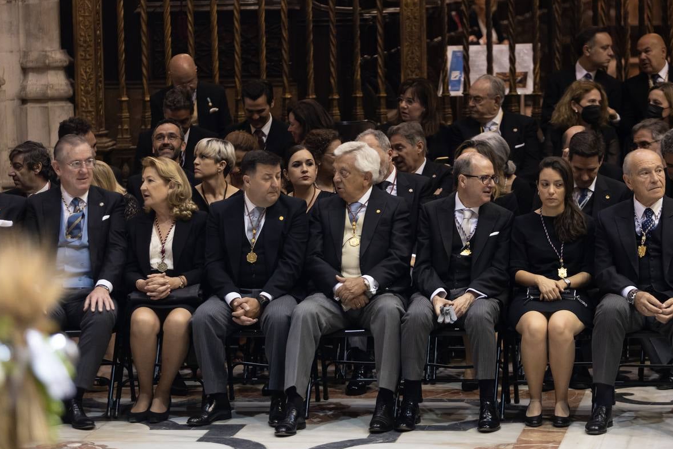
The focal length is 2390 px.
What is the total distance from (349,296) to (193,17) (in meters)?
5.78

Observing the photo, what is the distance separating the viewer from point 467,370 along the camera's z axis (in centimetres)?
1259

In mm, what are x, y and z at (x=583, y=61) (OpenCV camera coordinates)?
(1582, -1046, 15334)

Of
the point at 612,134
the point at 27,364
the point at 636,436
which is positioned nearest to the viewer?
the point at 27,364

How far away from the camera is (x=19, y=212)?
40.1 feet

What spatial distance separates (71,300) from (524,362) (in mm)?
2322

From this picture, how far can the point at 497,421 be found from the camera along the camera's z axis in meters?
10.6

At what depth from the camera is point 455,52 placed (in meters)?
16.7

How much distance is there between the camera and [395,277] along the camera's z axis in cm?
1147

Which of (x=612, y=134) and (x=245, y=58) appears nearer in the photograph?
(x=612, y=134)

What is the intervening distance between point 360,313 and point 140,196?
174cm

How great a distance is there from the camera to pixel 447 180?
13.3 meters

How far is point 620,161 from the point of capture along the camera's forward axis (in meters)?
14.3

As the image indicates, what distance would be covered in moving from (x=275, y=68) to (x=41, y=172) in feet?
14.8

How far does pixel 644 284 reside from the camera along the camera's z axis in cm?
1097

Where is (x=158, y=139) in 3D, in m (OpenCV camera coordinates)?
(-0.99, -0.47, 13.29)

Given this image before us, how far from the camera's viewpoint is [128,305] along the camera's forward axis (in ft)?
38.2

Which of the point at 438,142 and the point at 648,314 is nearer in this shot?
the point at 648,314

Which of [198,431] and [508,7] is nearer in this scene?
[198,431]

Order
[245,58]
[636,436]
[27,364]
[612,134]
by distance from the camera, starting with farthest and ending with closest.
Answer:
[245,58] → [612,134] → [636,436] → [27,364]

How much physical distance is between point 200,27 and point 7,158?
5.62 feet

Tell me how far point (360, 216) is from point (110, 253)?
1250 mm

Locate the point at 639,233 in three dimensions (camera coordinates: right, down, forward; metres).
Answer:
(1.40, 0.04, 11.07)
